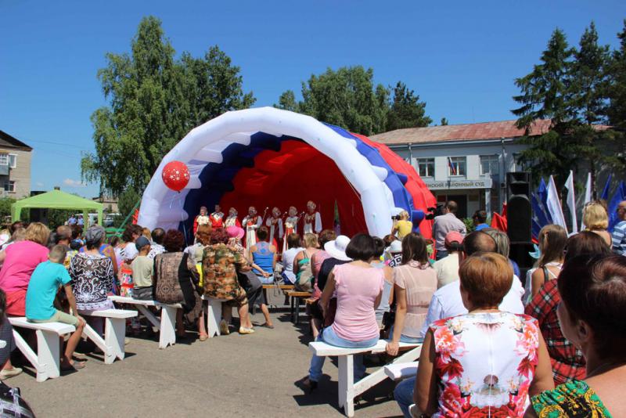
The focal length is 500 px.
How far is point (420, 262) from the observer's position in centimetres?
375

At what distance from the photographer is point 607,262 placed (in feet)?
4.05

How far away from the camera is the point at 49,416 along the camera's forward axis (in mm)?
3547

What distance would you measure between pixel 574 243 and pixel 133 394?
11.1 ft

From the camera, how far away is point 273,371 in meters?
4.62

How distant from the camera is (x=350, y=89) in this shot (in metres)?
37.6

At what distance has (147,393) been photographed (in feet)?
13.2

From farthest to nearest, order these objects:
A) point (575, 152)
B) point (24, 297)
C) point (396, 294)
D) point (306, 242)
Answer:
point (575, 152)
point (306, 242)
point (24, 297)
point (396, 294)

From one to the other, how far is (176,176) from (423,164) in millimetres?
25610

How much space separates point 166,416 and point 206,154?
8833mm

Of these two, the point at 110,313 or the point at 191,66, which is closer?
the point at 110,313

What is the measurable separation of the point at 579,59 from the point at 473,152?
8043mm

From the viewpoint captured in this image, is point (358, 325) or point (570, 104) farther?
point (570, 104)

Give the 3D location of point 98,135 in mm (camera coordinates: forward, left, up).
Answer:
(27656, 11857, 4039)

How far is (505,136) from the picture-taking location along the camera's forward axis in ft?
106

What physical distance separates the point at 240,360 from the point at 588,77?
30.2 metres

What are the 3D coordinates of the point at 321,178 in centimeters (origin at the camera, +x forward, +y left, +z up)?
(1504, -27, 93)

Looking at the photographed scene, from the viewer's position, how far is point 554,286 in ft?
7.86

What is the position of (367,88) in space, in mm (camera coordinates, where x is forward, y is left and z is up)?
(37469, -4067, 8983)

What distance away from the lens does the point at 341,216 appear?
1496 centimetres

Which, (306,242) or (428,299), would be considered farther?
(306,242)

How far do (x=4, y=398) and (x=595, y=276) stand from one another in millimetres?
1952

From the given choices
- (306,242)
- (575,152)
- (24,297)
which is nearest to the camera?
(24,297)
